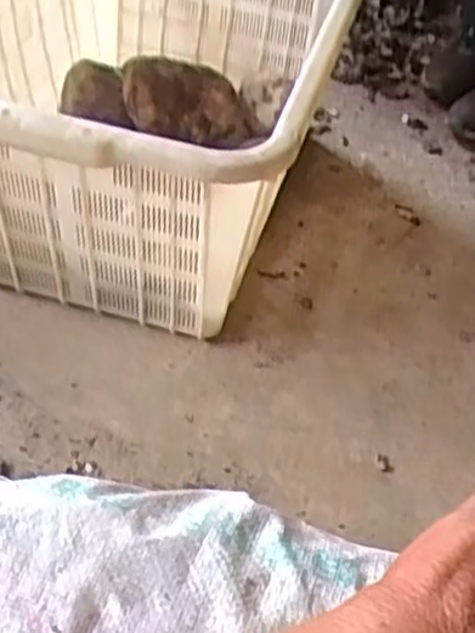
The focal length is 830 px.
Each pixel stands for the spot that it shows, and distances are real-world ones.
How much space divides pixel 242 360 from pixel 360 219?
0.335m

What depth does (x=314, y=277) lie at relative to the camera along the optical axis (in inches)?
43.89

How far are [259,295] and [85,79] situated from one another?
0.420 m

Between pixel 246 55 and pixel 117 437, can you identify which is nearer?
pixel 117 437

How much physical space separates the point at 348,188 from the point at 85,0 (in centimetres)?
48.3

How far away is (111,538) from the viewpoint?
0.333m

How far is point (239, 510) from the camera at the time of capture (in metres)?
0.354

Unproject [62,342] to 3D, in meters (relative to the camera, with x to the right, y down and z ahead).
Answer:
(-0.207, 0.030, 0.976)

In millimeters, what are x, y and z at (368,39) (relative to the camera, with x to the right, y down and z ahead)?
(239, -504, 1582)

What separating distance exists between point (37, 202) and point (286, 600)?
2.148 ft

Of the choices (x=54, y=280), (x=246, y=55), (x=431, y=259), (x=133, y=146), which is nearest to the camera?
(x=133, y=146)

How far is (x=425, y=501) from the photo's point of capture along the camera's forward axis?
857 millimetres

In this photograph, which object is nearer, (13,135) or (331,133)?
(13,135)

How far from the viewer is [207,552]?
334 millimetres

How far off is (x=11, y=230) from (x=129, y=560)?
0.675 metres

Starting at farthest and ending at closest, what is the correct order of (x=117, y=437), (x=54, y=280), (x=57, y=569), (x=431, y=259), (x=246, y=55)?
(x=246, y=55), (x=431, y=259), (x=54, y=280), (x=117, y=437), (x=57, y=569)

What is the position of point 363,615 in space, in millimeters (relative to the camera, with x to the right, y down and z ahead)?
(32, 74, 202)

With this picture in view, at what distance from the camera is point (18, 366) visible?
94.1cm

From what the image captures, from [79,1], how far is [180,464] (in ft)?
2.484

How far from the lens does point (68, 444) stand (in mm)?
871

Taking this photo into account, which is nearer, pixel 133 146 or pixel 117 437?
pixel 133 146

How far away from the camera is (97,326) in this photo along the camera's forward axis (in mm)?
1007

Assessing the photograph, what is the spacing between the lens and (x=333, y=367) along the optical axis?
994mm
